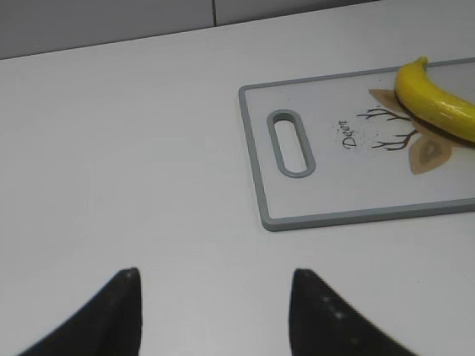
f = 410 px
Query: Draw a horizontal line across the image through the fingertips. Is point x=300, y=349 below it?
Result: Yes
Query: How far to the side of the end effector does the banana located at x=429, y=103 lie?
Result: Right 23.4 centimetres
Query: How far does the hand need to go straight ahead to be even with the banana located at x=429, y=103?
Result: 35.3 centimetres
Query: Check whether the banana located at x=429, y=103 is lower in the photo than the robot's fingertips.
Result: No
